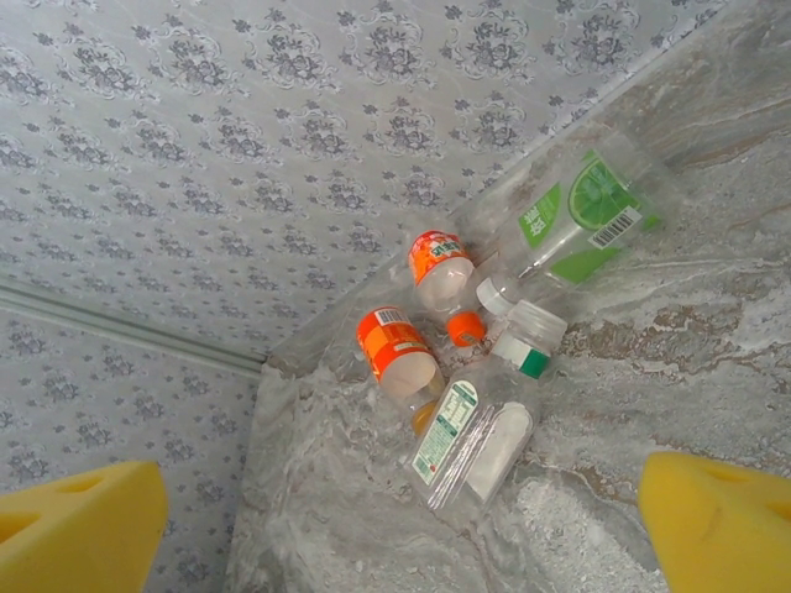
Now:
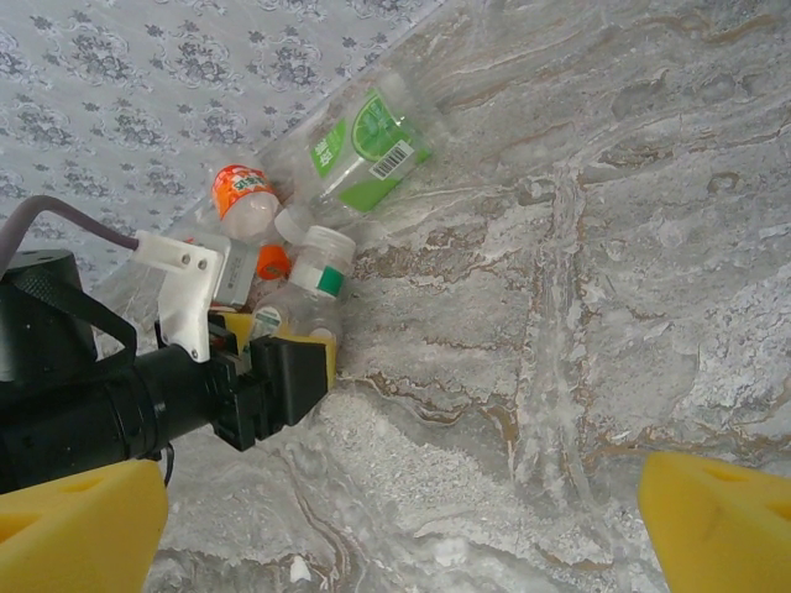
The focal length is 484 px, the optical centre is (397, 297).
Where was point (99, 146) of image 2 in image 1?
[313, 211]
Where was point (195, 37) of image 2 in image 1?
[405, 111]
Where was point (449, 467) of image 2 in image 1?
out of view
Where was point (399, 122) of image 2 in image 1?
[627, 187]
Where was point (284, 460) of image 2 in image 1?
[475, 545]
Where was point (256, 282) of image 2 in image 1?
[449, 346]
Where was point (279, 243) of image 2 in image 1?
[474, 309]
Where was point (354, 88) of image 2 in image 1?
[560, 147]
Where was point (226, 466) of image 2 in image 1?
[412, 535]
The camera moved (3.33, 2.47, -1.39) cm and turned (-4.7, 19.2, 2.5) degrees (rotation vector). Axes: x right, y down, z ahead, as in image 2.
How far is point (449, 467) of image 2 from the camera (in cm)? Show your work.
Match in image 1: out of view, so can't triangulate
Depth by eye ≈ 30.6 cm
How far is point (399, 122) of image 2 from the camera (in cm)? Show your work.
Match in image 1: (627, 187)
Lens distortion: small
Corrected for the turn = (627, 187) rotated by (4.7, -19.2, -2.5) degrees = (447, 150)
Disparity in x = 447 − 399 = 48 px
Pixels from centre = 447 − 397 = 50 px
Depth = (focal length × move right − pixels from centre × move ahead) ÷ disparity = (484 × 3.33 − 50 × (-1.39)) ÷ 48 = (1611.72 − (-69.5)) ÷ 48 = 1681.22 ÷ 48 = 35.0 cm
